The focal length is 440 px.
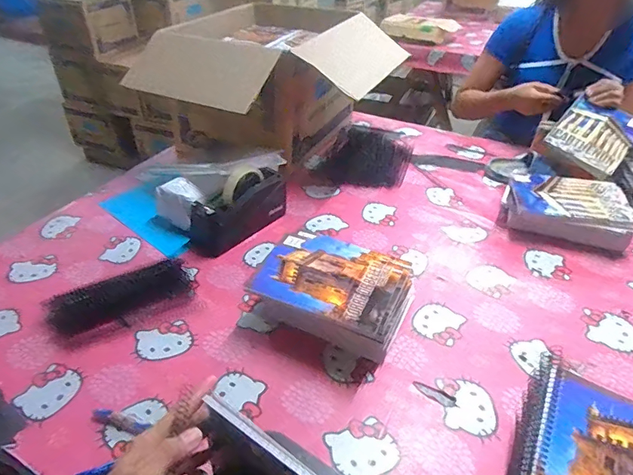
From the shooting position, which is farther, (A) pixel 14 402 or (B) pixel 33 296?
(B) pixel 33 296

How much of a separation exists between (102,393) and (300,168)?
0.661 metres

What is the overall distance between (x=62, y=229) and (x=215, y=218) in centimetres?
35.3

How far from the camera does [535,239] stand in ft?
3.000

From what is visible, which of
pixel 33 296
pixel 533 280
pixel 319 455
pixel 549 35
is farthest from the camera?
pixel 549 35

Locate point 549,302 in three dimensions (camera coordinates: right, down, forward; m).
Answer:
(0.381, 0.107, 0.774)

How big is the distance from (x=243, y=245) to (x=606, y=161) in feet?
2.611

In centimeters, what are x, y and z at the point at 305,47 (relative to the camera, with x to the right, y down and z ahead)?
(-2.4, -40.1, 94.2)

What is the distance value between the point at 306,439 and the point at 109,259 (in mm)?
503

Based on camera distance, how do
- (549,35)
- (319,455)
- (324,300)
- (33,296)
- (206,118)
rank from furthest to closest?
(549,35)
(206,118)
(33,296)
(324,300)
(319,455)

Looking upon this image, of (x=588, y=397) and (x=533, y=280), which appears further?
(x=533, y=280)

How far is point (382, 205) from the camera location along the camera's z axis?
989 mm

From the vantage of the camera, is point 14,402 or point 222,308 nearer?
point 14,402

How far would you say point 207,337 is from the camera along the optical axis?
26.28 inches

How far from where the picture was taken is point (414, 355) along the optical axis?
0.665 m

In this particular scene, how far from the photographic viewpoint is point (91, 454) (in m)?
0.516

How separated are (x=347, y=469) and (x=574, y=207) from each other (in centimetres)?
66.3

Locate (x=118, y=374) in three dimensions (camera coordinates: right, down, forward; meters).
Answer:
(-0.281, 0.194, 0.606)

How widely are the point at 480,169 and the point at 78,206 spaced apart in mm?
954

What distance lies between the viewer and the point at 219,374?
2.022ft

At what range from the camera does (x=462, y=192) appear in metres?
1.047

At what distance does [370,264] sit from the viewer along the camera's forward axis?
68.7cm

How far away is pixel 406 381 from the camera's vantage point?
627mm
